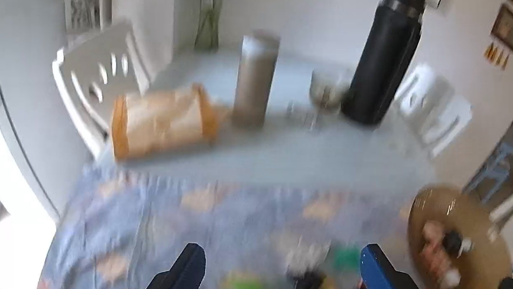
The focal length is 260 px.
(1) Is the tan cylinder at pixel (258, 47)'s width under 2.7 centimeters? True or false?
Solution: false
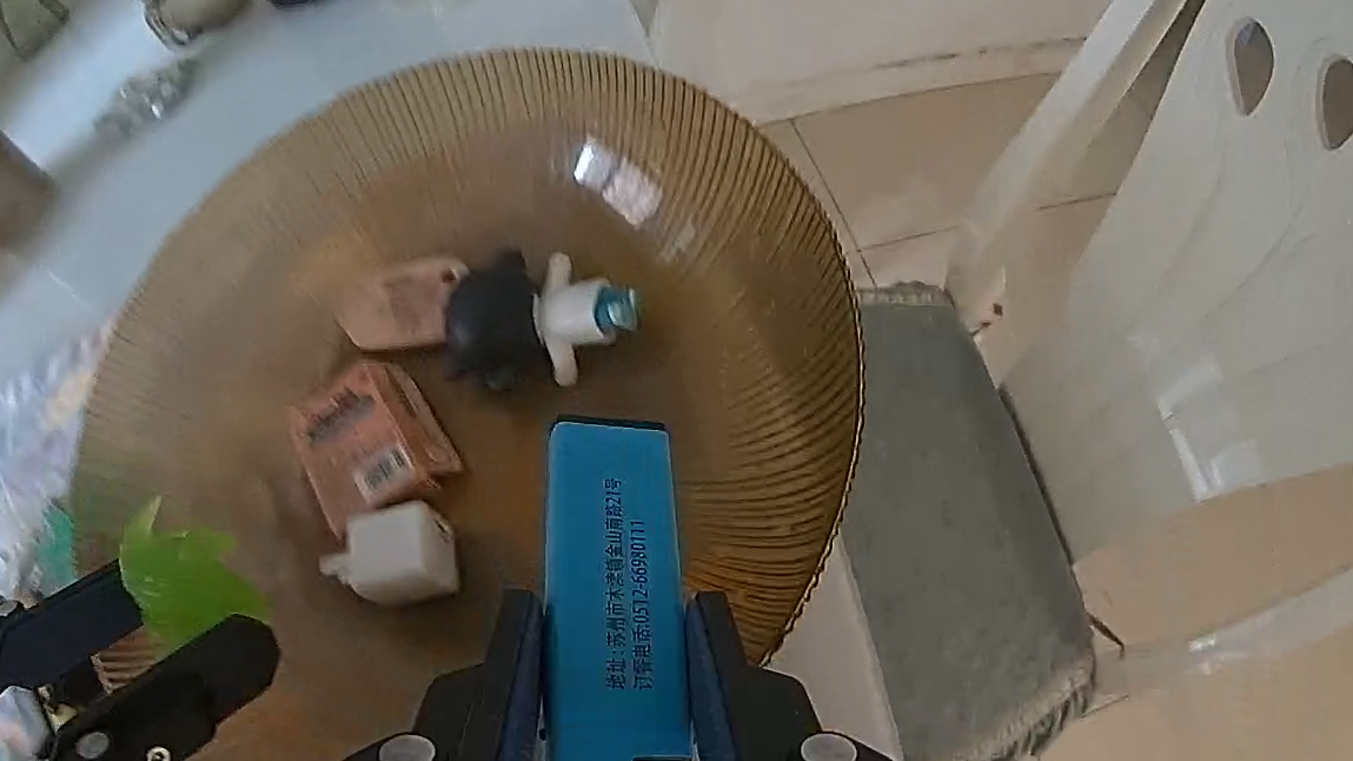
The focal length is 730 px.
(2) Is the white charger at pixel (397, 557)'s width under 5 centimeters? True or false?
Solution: true
